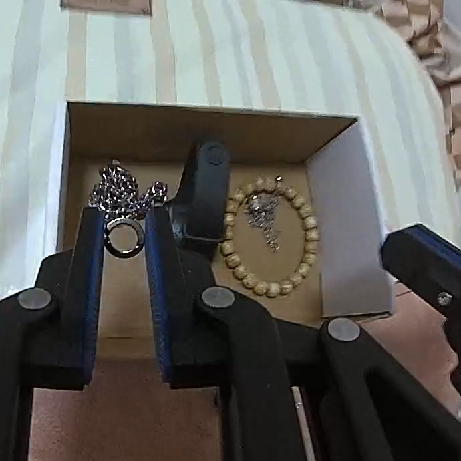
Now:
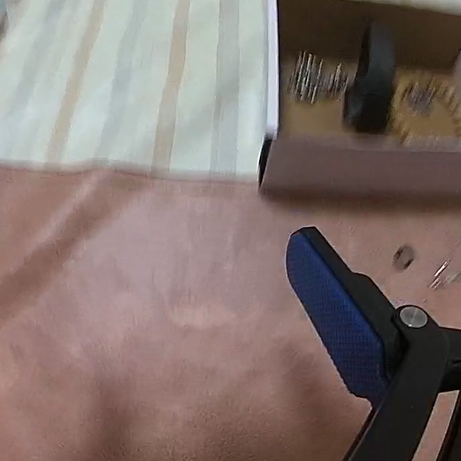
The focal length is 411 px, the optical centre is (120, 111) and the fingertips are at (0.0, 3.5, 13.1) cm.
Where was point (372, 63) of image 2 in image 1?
[199, 191]
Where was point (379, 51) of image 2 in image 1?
[208, 178]
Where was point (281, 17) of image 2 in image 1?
[74, 132]
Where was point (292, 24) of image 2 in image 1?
[90, 134]
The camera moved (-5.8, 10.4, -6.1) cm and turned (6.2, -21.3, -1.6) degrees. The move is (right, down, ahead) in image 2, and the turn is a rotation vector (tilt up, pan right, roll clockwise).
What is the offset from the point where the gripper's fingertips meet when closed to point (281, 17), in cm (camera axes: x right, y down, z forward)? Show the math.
Same point in image 1: (74, 132)
Lens distortion: large, but it has little effect on this depth
Corrected for the turn = (74, 132) rotated by (-6.2, 21.3, 1.6) degrees = (229, 180)
Parallax in y = 180 - 17 = 163 px
Pixels from centre = 180 - 111 = 69 px
Depth = (focal length * move down - pixels from centre * move ahead) / parallax = (411 * 10.4 - 69 * (-6.1)) / 163 = (4274.4 - (-420.9)) / 163 = 4695.3 / 163 = 28.8 cm
Right of the camera ~ 12.1 cm
Down from the camera ~ -7.1 cm
From the fingertips = (right, down, depth) - fingertips = (12.1, -7.1, 28.8) - (0.0, 3.5, 13.1) = (12.1, -10.6, 15.7) cm
Between the fingers? no
